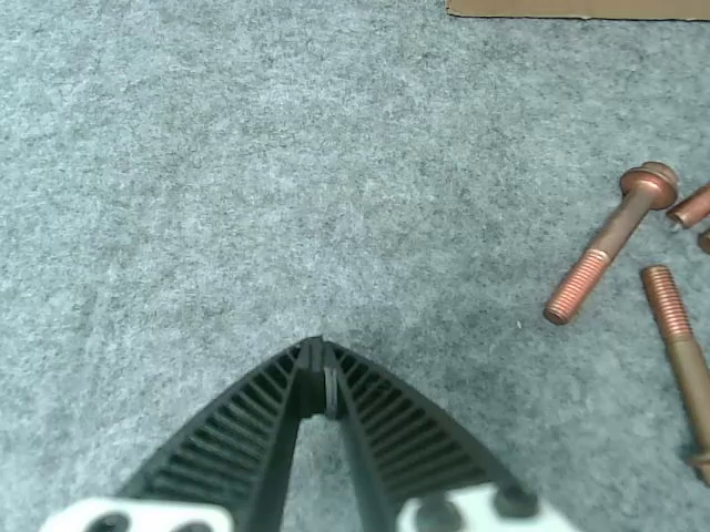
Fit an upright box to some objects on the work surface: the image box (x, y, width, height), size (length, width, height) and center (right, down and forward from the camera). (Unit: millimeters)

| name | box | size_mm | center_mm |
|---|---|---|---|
| copper-colored bolt | [544, 162, 134, 163] | [74, 19, 16] | [91, -8, 185] |

